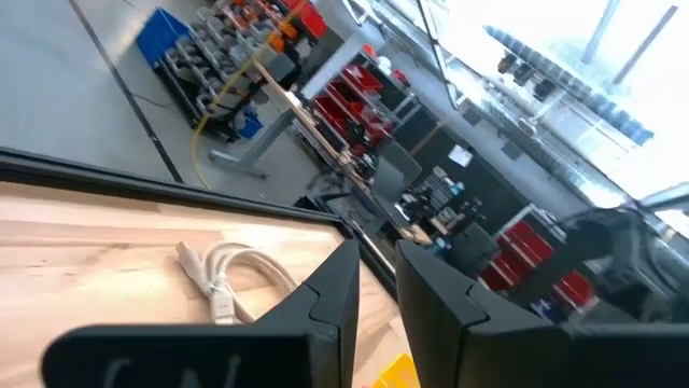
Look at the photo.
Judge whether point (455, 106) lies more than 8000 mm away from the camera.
no
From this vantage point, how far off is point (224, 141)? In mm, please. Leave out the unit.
3392
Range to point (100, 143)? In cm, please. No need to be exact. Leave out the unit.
197
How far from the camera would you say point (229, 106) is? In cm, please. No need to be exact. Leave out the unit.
313
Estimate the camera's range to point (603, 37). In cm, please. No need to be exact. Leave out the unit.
318
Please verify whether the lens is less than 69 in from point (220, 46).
no
